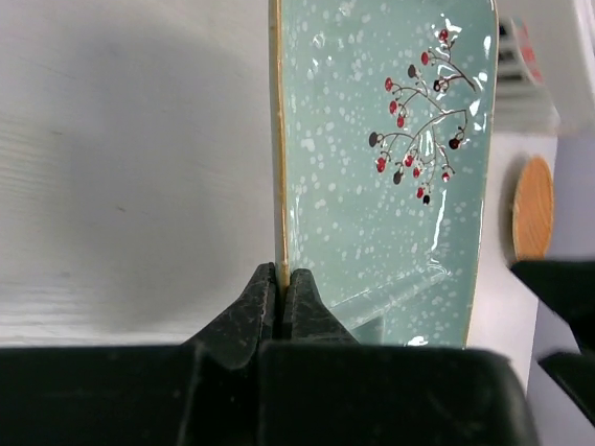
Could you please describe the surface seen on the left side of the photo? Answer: It is a pale, greyish-white surface with faint streaks, like a light wood-look tabletop.
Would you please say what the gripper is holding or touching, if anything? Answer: The gripper is holding a glossy, pale teal plate with white speckles and a branch-and-berry design.
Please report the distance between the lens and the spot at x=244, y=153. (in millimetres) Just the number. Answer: 274
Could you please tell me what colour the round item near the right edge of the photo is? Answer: The round item near the right edge is orange-brown.
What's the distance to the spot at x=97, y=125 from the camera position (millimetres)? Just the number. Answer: 211
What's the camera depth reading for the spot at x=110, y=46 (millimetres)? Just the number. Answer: 213
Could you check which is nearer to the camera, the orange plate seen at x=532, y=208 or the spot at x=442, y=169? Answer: spot at x=442, y=169
